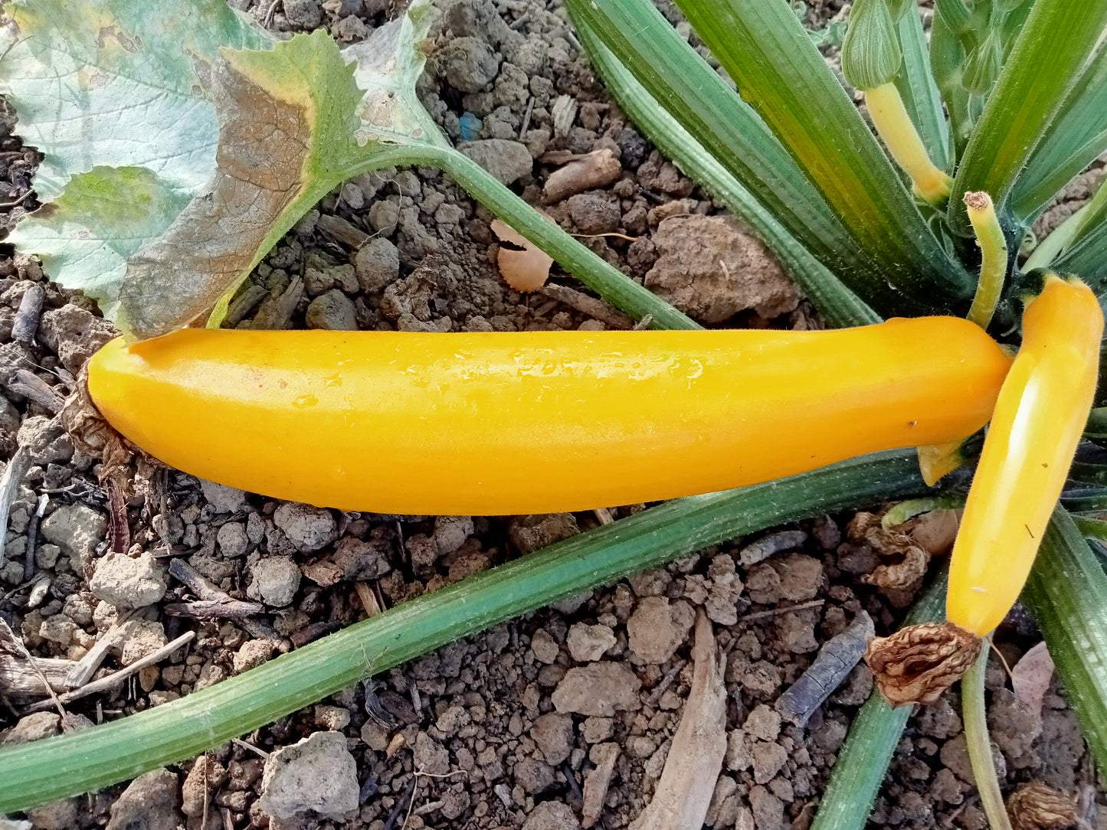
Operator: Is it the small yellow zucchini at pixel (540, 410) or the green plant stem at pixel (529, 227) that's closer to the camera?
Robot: The small yellow zucchini.
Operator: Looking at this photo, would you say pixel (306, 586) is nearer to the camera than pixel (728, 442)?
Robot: Nope.
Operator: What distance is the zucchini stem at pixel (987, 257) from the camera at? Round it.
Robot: Approx. 0.29 m.
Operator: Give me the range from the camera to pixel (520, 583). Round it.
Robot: Approx. 0.33 m.
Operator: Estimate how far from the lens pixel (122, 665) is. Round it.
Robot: Approx. 0.35 m.
